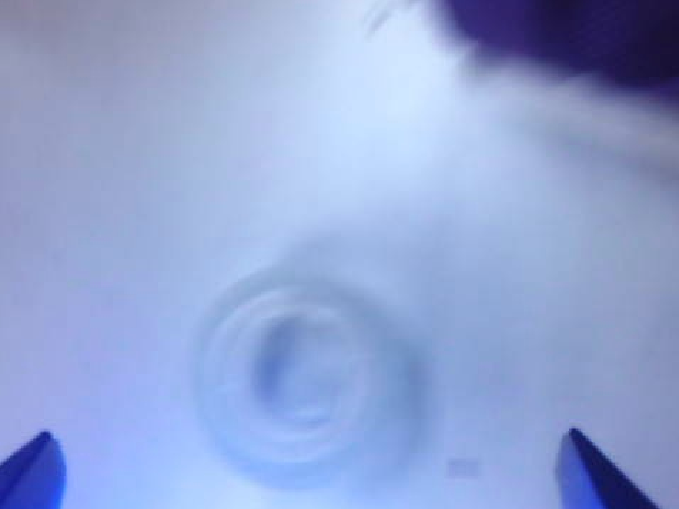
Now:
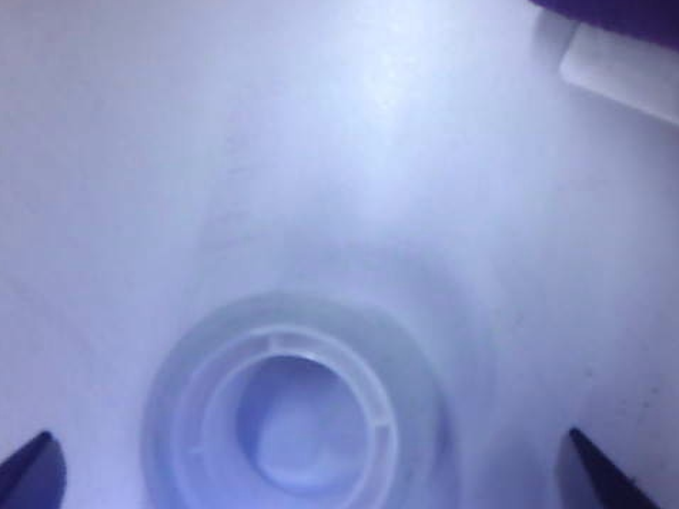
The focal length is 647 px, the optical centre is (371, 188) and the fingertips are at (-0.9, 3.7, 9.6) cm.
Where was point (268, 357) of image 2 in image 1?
[278, 314]
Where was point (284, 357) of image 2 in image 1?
[290, 313]
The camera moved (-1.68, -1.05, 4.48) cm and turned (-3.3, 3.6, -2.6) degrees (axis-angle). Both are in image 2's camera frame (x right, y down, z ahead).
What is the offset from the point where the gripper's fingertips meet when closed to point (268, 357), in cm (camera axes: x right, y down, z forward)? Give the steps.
In image 1: (278, 314)
Lens distortion: small
With the camera's turn undone = (278, 314) rotated by (3.3, -3.6, 2.6) degrees = (232, 272)
Disparity in y = 272 − 357 = -85 px
Pixels from centre = 272 − 188 = 84 px
Depth = (focal length × move down − pixels from centre × move ahead) ÷ disparity = (647 × (-1.05) − 84 × 4.48) ÷ (-85) = (-679.35 − 376.32) ÷ (-85) = -1055.67 ÷ (-85) = 12.4 cm
Right of the camera = (x − centre x) × depth ÷ focal length = (268 − 371) × 12.4 ÷ 647 = -2.0 cm
Down from the camera = (y − centre y) × depth ÷ focal length = (357 − 188) × 12.4 ÷ 647 = 3.2 cm
Offset = (right, down, depth) − fingertips = (-2.0, 3.2, 12.4) − (-0.9, 3.7, 9.6) = (-1.1, -0.5, 2.8) cm
Between the fingers? no
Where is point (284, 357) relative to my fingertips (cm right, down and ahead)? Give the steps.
In image 1: (290, 313)
Lens distortion: small
With the camera's turn undone = (290, 313) rotated by (3.3, -3.6, 2.6) degrees = (245, 271)
Disparity in y = 271 − 357 = -86 px
Pixels from centre = 271 − 188 = 83 px
Depth = (focal length × move down − pixels from centre × move ahead) ÷ disparity = (647 × (-1.05) − 83 × 4.48) ÷ (-86) = (-679.35 − 371.84) ÷ (-86) = -1051.19 ÷ (-86) = 12.2 cm
Right of the camera = (x − centre x) × depth ÷ focal length = (284 − 371) × 12.2 ÷ 647 = -1.6 cm
Down from the camera = (y − centre y) × depth ÷ focal length = (357 − 188) × 12.2 ÷ 647 = 3.2 cm
Offset = (right, down, depth) − fingertips = (-1.6, 3.2, 12.2) − (-0.9, 3.7, 9.6) = (-0.7, -0.5, 2.6) cm
Between the fingers? no
